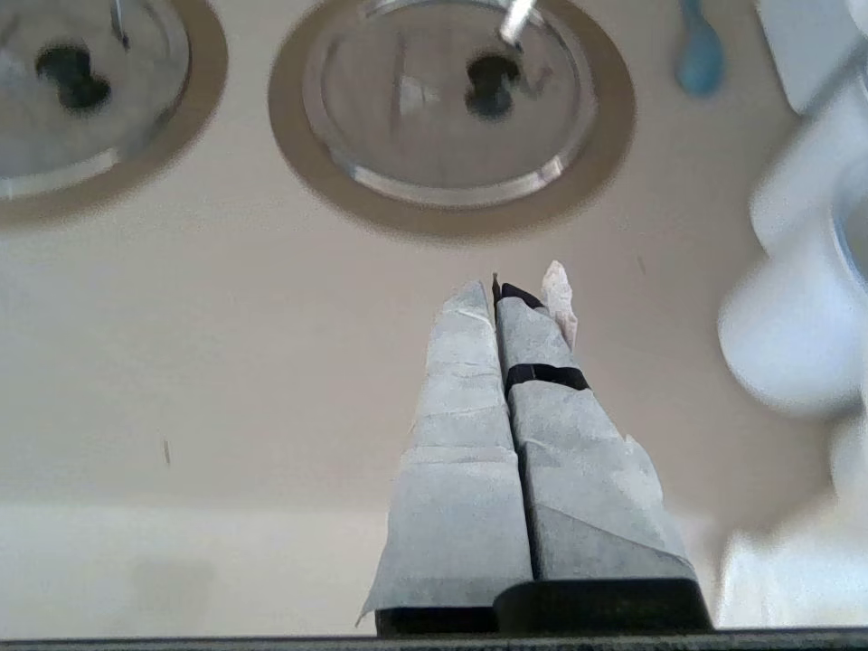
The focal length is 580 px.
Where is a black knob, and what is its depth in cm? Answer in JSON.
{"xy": [493, 70], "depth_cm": 49.1}
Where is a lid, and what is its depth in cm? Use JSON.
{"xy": [453, 116], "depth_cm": 48.3}
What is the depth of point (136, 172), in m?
0.461
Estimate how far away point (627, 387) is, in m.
0.399
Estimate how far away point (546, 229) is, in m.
0.451
